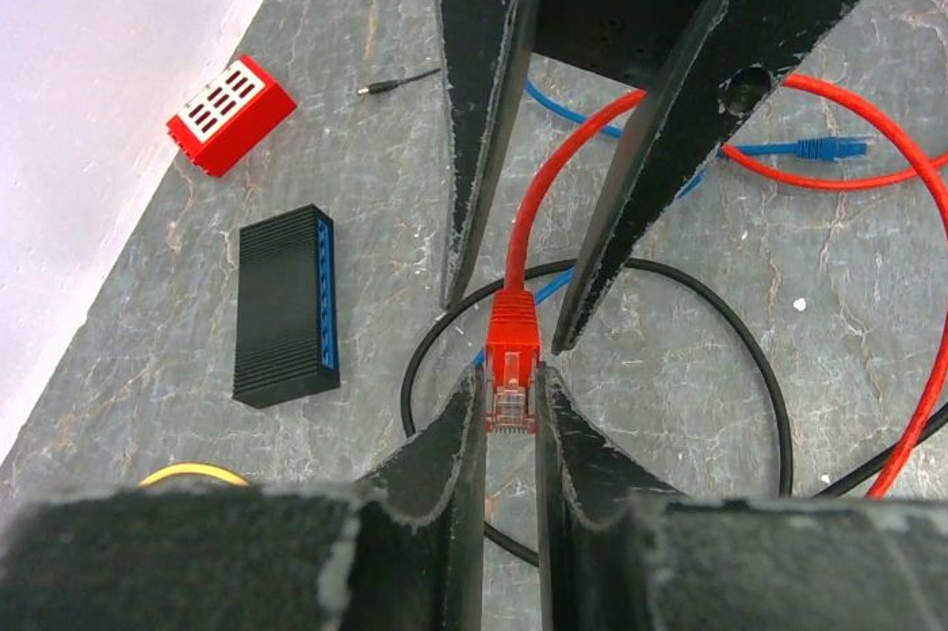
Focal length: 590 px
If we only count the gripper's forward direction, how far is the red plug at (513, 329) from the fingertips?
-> 0.008m
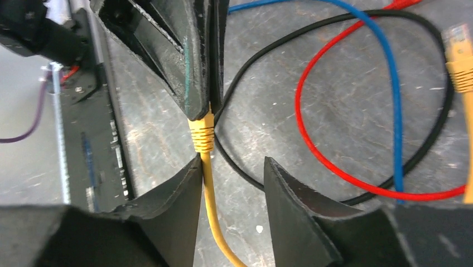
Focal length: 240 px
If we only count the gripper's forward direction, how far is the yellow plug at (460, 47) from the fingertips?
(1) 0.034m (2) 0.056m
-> (2)
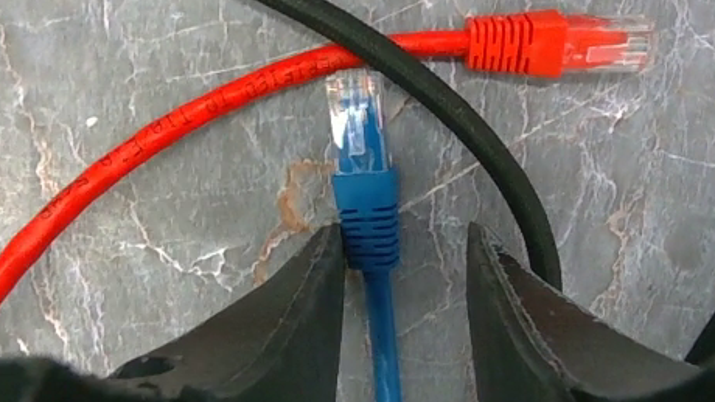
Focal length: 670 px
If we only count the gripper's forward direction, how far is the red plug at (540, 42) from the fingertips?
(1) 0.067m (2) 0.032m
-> (2)
